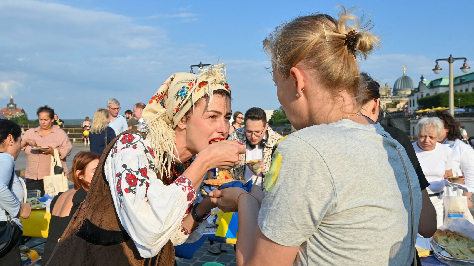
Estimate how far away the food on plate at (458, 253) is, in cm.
277.0
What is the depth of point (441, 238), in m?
2.947
